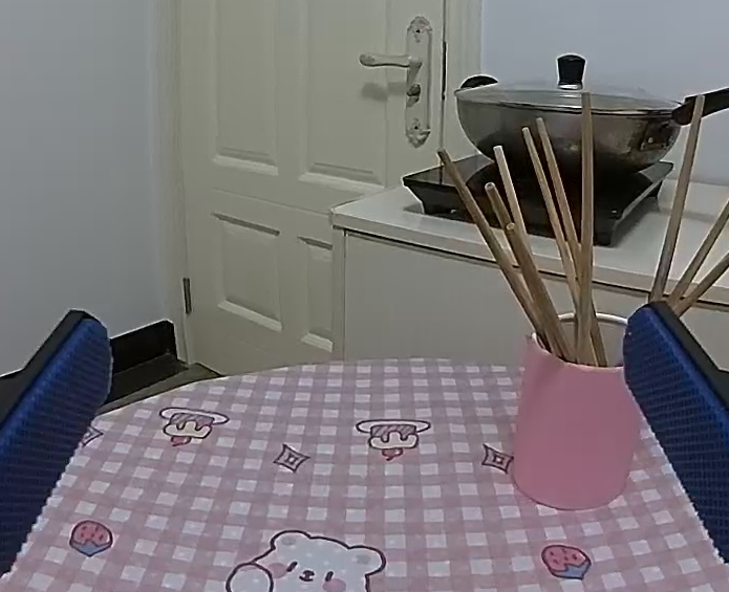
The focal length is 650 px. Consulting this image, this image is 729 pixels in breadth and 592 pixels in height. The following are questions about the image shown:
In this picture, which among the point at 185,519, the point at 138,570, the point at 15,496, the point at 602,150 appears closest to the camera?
the point at 15,496

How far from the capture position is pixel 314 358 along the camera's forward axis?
5.405 ft

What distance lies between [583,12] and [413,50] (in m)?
0.353

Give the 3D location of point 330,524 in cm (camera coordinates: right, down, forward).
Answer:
(-2.0, 14.5, 38.8)

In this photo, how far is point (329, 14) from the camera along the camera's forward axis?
1.305 m

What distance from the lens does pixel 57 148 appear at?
1.525m

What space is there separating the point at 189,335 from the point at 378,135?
3.174 feet

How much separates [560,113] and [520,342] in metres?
0.263

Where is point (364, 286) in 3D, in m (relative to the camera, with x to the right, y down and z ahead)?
(0.000, -0.012, 0.811)

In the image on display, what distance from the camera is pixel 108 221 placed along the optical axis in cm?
171.7

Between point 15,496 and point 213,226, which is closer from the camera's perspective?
point 15,496

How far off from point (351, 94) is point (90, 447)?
41.81 inches

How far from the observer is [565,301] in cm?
65.7

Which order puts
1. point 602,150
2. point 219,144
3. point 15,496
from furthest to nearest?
point 219,144 > point 602,150 > point 15,496

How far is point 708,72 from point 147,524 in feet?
3.280

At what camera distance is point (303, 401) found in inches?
20.64

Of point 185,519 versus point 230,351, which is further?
point 230,351

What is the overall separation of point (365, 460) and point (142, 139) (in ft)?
5.004

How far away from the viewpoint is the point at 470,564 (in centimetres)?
35.4

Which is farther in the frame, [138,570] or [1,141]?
[1,141]

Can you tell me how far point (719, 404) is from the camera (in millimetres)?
87

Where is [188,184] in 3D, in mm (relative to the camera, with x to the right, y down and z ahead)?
(-496, -300, 1763)

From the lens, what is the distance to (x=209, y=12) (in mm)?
1523
